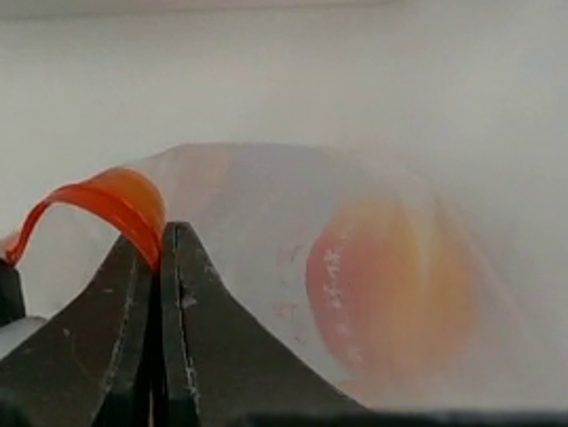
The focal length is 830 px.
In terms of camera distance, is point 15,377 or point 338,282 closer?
point 15,377

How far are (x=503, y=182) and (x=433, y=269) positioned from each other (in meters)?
0.051

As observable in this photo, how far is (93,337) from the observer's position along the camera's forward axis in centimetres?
9.3

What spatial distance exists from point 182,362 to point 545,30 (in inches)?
14.06

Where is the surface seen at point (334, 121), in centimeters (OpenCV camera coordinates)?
(2.4, -4.5, 40.9)

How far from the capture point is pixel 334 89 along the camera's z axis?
414 millimetres

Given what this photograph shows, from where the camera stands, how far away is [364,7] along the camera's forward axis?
16.79 inches

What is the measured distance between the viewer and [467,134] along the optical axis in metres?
0.393

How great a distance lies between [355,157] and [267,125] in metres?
0.048

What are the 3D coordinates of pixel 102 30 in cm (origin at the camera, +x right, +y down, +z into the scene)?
(-10.3, -10.4, 45.6)

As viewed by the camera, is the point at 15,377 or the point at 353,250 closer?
the point at 15,377

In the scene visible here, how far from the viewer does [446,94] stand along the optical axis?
402 millimetres

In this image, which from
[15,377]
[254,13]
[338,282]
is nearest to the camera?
[15,377]

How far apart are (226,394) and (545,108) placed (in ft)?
1.119

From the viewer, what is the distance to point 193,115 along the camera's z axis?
0.426 m

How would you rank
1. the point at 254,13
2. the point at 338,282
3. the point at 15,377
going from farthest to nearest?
1. the point at 254,13
2. the point at 338,282
3. the point at 15,377

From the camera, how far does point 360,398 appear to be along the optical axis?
0.367 m

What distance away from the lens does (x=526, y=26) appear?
0.405 meters

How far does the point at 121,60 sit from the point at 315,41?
108mm

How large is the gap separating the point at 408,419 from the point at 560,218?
1.166ft

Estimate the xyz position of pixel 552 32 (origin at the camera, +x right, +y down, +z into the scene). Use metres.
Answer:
(0.126, -0.086, 0.402)

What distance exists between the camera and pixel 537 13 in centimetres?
40.6

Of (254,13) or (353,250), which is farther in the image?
(254,13)
